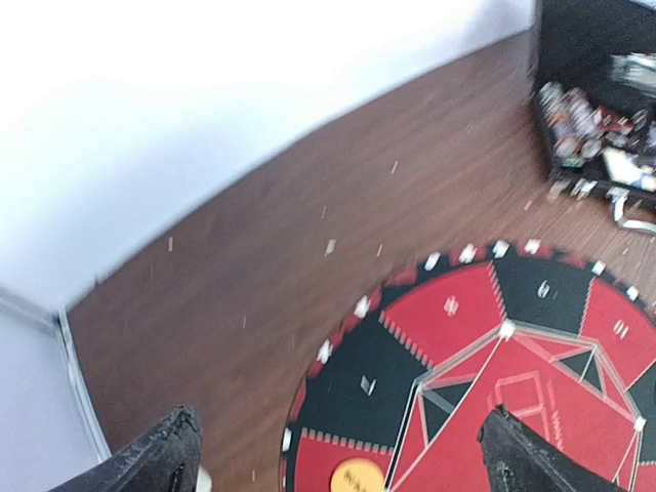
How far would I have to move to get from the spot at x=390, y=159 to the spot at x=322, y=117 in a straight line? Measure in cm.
12.9
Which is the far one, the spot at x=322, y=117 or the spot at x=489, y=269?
spot at x=322, y=117
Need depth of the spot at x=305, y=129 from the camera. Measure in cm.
48.6
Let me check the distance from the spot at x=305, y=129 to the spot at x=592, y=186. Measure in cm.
41.0
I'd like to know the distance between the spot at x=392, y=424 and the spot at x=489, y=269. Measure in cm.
19.3
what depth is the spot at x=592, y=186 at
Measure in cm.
35.5
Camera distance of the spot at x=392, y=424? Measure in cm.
29.3
